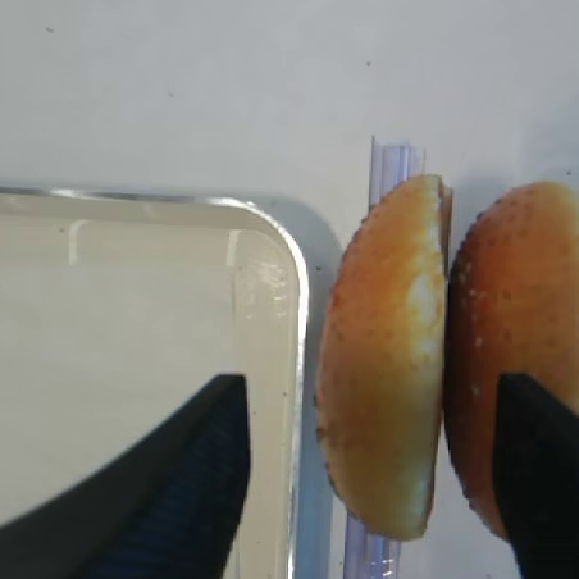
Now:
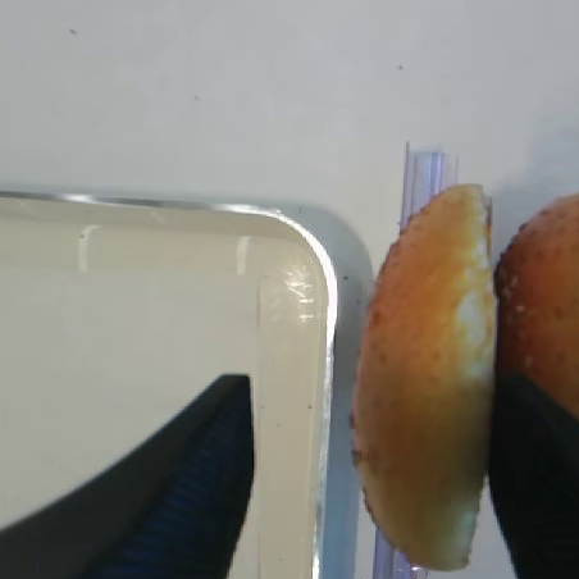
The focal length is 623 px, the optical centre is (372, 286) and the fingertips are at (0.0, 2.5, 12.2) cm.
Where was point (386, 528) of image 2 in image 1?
[346, 499]
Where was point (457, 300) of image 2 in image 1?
[410, 281]
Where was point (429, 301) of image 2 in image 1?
[384, 283]
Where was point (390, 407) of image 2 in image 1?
[347, 384]
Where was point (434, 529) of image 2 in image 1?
[390, 499]
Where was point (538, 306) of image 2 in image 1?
[489, 289]
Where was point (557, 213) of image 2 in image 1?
[509, 201]
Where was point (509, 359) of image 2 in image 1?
[461, 340]
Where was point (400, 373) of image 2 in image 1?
[356, 351]
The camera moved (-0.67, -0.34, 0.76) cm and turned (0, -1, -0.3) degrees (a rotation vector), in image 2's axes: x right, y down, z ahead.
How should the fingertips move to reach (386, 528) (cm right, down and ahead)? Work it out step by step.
In image 1: (346, 499)
Lens distortion: small
Without the rotation = (346, 499) rotated by (0, 1, 0.3) degrees = (356, 499)
Disparity in x = 356 - 386 = -30 px
Pixels from centre = 356 - 372 = -16 px
Depth = (focal length * move right - pixels from centre * move ahead) / disparity = (623 * (-0.67) - (-16) * 0.76) / (-30) = (-417.41 - (-12.16)) / (-30) = -405.25 / (-30) = 13.5 cm
Right of the camera = (x - centre x) * depth / focal length = (386 - 372) * 13.5 / 623 = 0.3 cm
Down from the camera = (y - centre y) * depth / focal length = (528 - 286) * 13.5 / 623 = 5.2 cm
From the fingertips = (right, down, depth) - fingertips = (0.3, 5.2, 13.5) - (0.0, 2.5, 12.2) = (0.3, 2.7, 1.3) cm
Between the fingers? no
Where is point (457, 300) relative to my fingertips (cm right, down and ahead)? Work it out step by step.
In image 1: (410, 281)
Lens distortion: small
Without the rotation = (410, 281) rotated by (0, 1, 0.3) degrees = (421, 281)
Disparity in x = 421 - 457 = -36 px
Pixels from centre = 421 - 372 = 49 px
Depth = (focal length * move right - pixels from centre * move ahead) / disparity = (623 * (-0.67) - 49 * 0.76) / (-36) = (-417.41 - 37.24) / (-36) = -454.65 / (-36) = 12.6 cm
Right of the camera = (x - centre x) * depth / focal length = (457 - 372) * 12.6 / 623 = 1.7 cm
Down from the camera = (y - centre y) * depth / focal length = (300 - 286) * 12.6 / 623 = 0.3 cm
From the fingertips = (right, down, depth) - fingertips = (1.7, 0.3, 12.6) - (0.0, 2.5, 12.2) = (1.7, -2.2, 0.4) cm
Between the fingers? no
